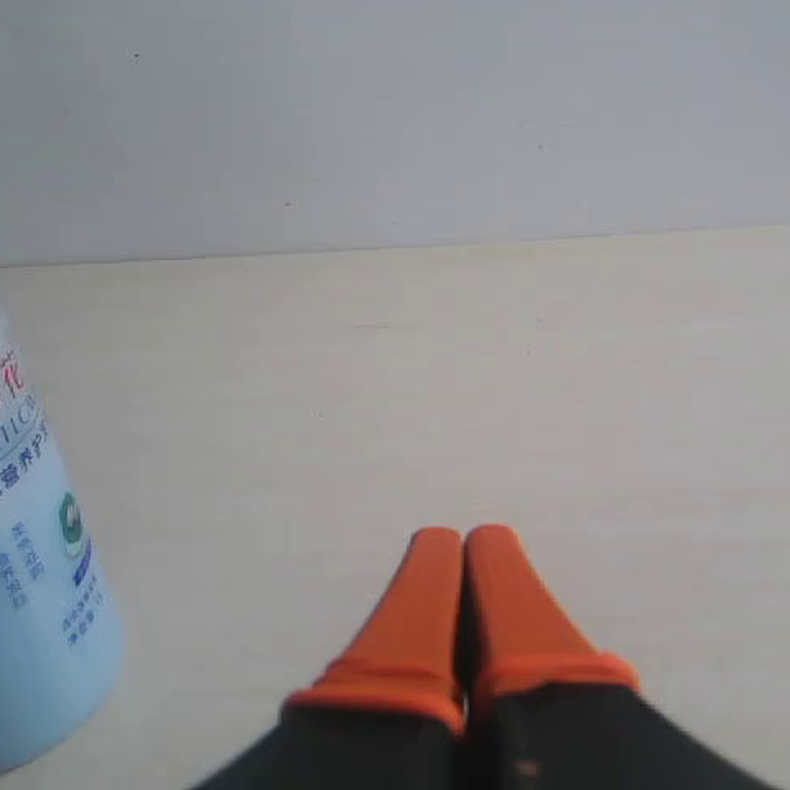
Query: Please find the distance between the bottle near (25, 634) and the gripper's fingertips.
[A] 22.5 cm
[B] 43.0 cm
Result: A
